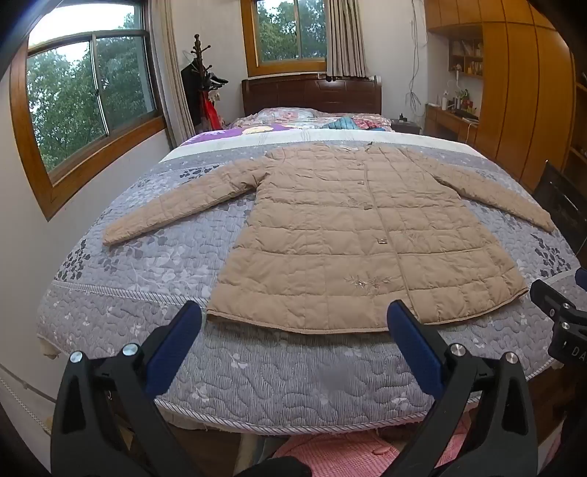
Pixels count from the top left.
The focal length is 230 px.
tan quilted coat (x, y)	(352,235)
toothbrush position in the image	not found
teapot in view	no
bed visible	yes
